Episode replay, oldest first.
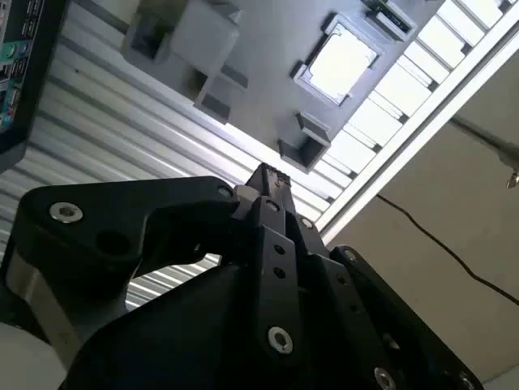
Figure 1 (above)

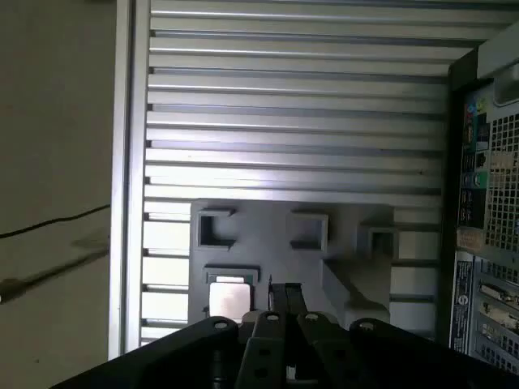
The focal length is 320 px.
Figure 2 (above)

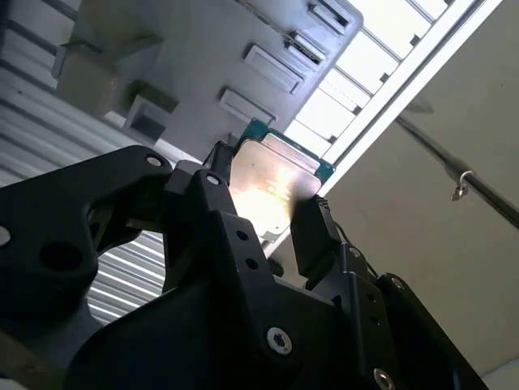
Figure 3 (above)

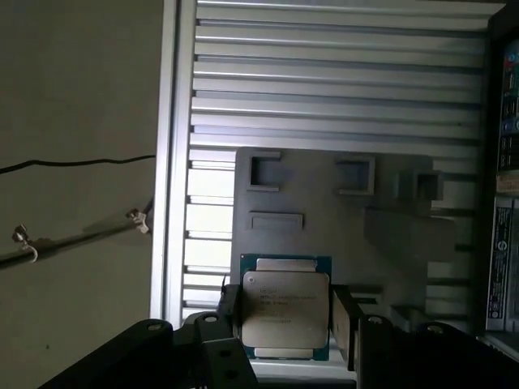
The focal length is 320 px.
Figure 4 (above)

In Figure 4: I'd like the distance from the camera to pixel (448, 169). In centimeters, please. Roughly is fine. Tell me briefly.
The camera is 36 cm from pixel (448, 169).
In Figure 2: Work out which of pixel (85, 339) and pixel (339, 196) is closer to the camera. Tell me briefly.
pixel (339, 196)
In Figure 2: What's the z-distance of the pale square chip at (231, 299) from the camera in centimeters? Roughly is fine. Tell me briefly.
That's 33 cm.
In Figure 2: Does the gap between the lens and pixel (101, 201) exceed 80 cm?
Yes.
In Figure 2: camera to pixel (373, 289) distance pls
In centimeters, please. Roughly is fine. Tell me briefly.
The camera is 35 cm from pixel (373, 289).
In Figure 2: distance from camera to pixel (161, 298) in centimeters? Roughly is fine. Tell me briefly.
That's 36 cm.
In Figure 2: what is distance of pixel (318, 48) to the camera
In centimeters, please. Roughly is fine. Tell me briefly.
About 34 cm from the camera.
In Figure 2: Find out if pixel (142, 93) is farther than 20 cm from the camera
Yes.
